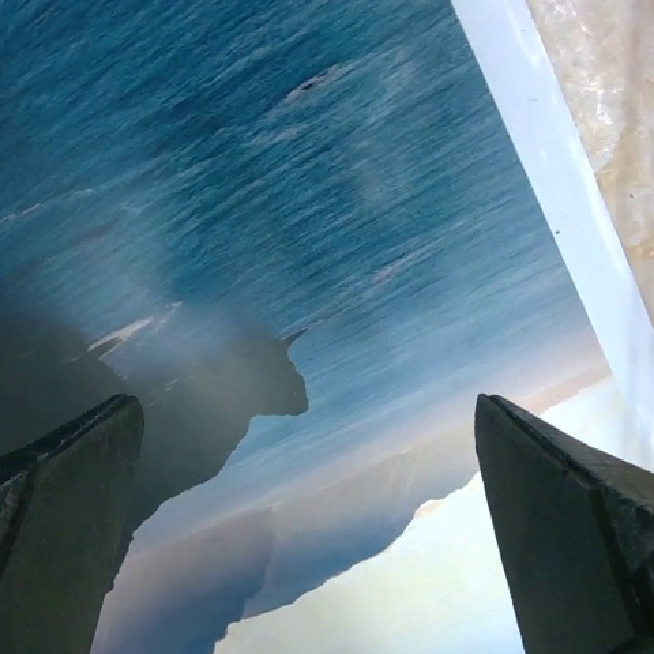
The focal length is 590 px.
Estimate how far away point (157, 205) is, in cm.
16.9
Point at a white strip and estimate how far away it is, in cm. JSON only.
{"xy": [499, 27], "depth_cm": 15.2}
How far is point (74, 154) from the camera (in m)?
0.162
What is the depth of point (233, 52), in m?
0.152
